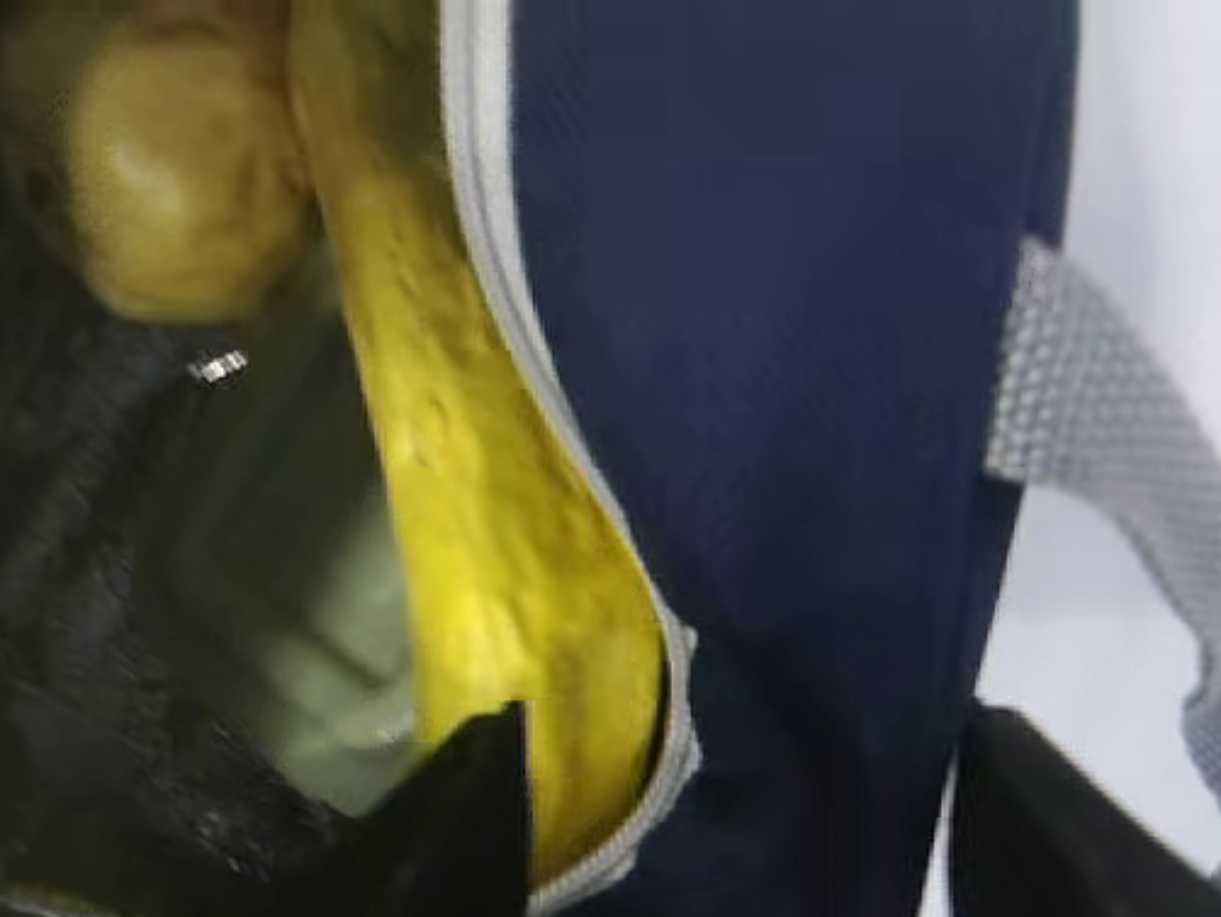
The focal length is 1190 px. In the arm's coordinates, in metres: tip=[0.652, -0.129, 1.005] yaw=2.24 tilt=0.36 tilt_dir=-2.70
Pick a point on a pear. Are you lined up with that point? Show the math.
Pear: at (173, 171)
Where the gripper would land: (661, 582)
Error right in the picture ≈ -0.090 m
Error up in the picture ≈ 0.085 m
Picture right, in the arm's axes = (cos(yaw), sin(yaw)) = (cos(2.24), sin(2.24)) = (-0.620, 0.784)
Picture up, in the arm's axes = (-sin(yaw), cos(yaw)) = (-0.784, -0.620)
Move = error right × picture right + error up × picture up = -0.090 × (-0.620, 0.784) + 0.085 × (-0.784, -0.620) = (-0.011, -0.123) m
Goal = tip + move = (0.652, -0.129) + (-0.011, -0.123) = (0.641, -0.252) m
Distance to move = √((-0.011)² + (-0.123)²) = 0.123 m
Lined up (within 0.02 m)? 0.123 ≥ 0.02, so no
